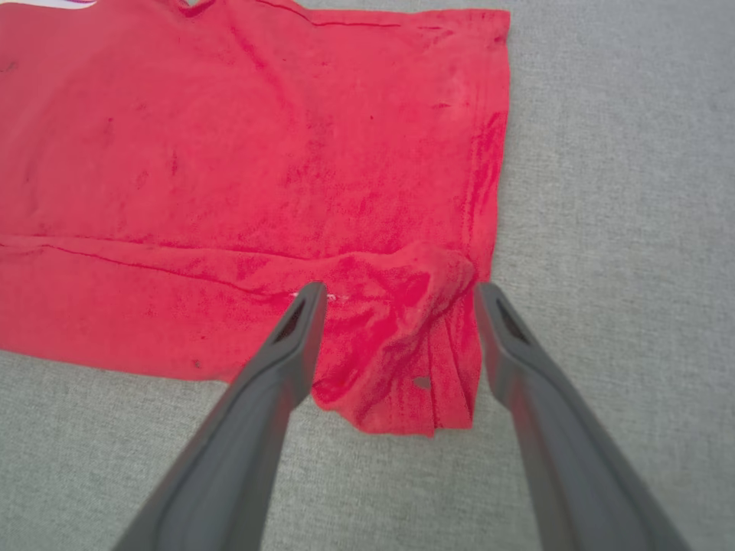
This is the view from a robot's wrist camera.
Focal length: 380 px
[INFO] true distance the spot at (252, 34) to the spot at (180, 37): 0.058 meters
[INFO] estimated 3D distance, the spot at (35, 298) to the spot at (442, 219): 0.206 meters
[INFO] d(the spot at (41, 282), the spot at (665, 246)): 0.311 meters
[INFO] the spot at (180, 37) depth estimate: 0.263 meters
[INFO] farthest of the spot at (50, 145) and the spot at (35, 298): the spot at (50, 145)
